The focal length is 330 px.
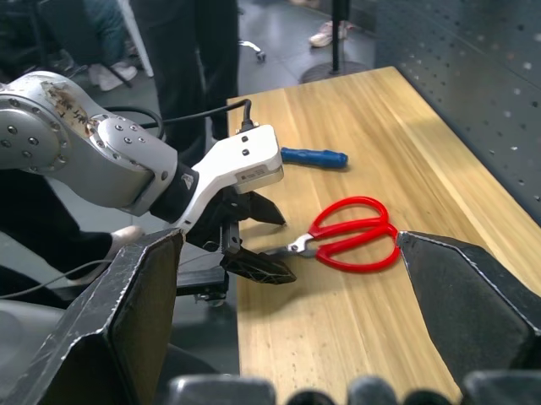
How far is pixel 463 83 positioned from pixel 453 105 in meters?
0.033

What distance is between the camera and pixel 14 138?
209mm

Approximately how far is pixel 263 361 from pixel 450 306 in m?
0.217

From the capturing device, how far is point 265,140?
10.19 inches

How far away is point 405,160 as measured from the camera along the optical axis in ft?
1.326

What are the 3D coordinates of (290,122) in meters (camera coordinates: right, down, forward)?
(0.036, -0.118, 0.492)

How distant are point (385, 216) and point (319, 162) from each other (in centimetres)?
11.0

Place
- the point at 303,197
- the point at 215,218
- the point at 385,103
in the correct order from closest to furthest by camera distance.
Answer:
the point at 215,218 → the point at 303,197 → the point at 385,103

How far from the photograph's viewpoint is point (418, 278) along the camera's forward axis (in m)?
0.093

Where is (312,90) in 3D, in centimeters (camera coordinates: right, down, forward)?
(7.7, -18.6, 55.2)

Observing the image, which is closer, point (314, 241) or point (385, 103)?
point (314, 241)

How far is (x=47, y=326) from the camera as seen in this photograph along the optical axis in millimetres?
309

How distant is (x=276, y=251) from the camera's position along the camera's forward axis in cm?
33.0

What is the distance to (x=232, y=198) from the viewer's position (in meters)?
0.284

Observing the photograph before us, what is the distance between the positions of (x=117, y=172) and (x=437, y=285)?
0.711ft

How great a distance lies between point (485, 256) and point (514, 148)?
13.42 inches

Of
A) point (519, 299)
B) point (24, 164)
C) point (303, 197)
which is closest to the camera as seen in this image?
point (519, 299)

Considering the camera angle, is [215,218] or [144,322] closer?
[144,322]

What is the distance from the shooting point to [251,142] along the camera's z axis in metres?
0.262

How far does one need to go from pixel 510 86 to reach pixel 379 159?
0.146 metres

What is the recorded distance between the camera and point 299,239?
334 mm

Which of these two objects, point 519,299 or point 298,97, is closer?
point 519,299

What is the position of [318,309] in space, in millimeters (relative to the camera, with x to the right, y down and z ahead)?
(45, 92, 287)
